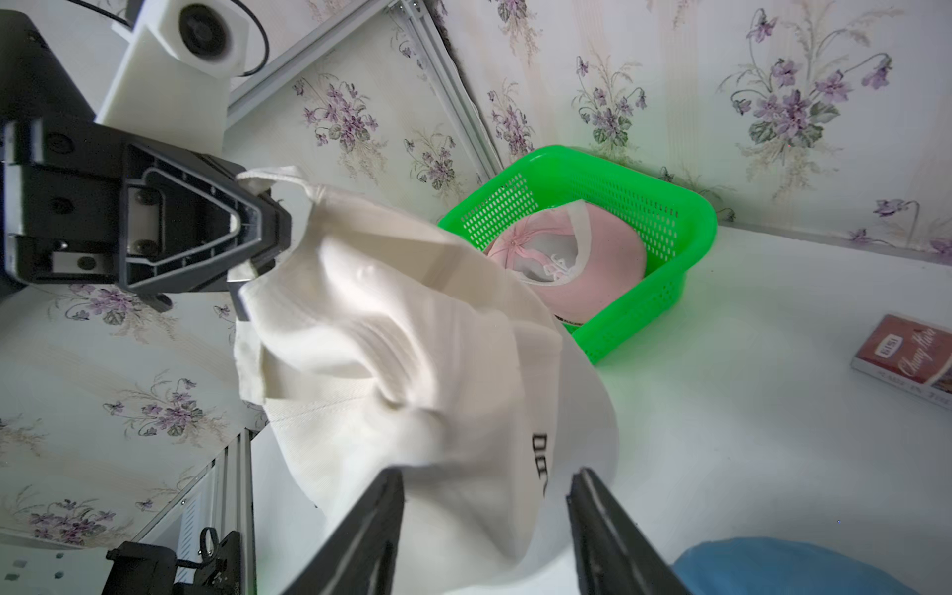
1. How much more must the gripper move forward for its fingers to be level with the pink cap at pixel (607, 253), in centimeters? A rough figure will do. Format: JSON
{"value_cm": 35}
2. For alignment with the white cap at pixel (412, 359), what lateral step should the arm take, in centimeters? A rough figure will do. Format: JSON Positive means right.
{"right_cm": -2}
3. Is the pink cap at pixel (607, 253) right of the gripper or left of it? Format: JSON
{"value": "right"}
